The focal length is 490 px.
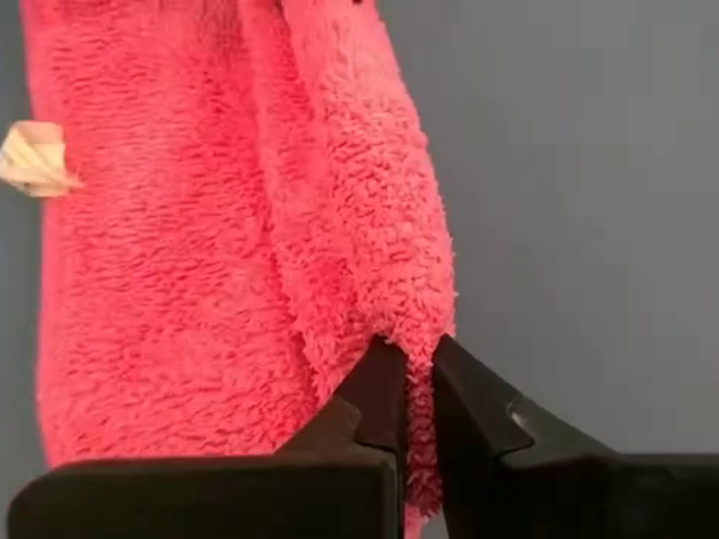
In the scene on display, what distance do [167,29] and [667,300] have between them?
185 millimetres

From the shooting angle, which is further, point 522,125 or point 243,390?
point 522,125

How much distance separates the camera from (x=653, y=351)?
0.156 meters

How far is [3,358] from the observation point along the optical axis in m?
0.125

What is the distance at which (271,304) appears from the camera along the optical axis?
0.131 meters

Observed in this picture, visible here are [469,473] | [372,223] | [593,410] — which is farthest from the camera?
[593,410]

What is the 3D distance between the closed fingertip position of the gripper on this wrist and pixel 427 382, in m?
0.020

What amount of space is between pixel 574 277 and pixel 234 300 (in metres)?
0.107

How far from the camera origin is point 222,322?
13.0 centimetres

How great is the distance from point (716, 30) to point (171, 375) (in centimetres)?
23.6

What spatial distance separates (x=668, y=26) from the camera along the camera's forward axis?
0.611 ft

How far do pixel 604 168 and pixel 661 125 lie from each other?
0.032 meters

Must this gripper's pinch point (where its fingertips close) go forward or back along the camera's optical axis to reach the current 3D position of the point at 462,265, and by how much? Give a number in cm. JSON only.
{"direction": "forward", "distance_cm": 4.2}

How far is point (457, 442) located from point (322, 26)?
10.2cm

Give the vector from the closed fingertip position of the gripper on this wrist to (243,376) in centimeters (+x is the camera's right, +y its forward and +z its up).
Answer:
(-4.2, 1.7, -0.7)

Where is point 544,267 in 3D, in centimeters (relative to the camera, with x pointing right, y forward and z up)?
(6.0, 15.6, 0.1)

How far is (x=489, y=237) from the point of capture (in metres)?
0.155

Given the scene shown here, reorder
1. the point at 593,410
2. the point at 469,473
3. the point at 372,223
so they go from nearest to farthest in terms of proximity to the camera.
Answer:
the point at 469,473
the point at 372,223
the point at 593,410

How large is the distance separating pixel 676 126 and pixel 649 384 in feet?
0.316

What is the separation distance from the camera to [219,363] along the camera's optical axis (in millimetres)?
127

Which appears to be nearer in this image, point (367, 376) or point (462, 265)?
point (367, 376)

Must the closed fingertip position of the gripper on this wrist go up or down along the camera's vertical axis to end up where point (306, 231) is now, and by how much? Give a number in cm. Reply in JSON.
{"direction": "up", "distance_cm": 3.0}

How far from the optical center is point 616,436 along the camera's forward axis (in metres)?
0.147

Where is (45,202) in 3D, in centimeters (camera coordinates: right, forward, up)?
(-8.7, 13.5, 1.8)

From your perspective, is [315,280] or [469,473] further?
[315,280]

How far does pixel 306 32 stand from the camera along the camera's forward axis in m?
0.123

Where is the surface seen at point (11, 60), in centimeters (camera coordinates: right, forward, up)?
(-10.1, 14.2, 6.1)
